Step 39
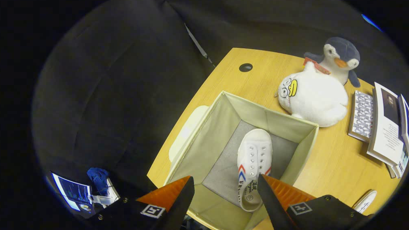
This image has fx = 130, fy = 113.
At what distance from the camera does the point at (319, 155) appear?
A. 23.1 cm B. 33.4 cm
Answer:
A. 23.1 cm
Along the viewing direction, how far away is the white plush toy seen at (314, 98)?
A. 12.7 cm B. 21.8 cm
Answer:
B. 21.8 cm
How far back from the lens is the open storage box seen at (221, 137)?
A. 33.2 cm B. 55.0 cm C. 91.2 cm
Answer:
A. 33.2 cm
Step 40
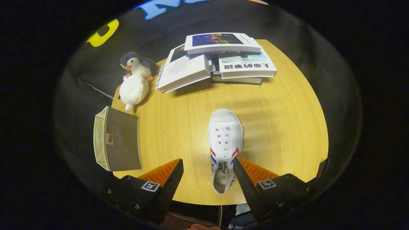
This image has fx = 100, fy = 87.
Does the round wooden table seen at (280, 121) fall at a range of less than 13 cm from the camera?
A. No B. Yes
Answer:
A. No
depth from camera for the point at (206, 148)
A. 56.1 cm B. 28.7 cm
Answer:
B. 28.7 cm
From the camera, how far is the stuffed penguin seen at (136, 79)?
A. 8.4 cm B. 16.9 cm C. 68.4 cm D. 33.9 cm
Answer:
D. 33.9 cm
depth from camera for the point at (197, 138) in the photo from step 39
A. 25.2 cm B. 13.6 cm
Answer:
A. 25.2 cm
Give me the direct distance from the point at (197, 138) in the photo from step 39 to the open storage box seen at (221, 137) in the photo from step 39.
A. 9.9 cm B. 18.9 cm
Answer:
A. 9.9 cm
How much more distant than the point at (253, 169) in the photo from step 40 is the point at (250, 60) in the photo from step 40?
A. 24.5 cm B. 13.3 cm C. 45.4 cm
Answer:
B. 13.3 cm
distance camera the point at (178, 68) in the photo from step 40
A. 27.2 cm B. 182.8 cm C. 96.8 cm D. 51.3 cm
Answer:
A. 27.2 cm
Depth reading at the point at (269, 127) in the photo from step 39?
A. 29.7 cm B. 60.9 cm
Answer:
A. 29.7 cm
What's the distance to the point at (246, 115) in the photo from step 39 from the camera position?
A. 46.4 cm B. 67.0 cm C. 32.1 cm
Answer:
C. 32.1 cm
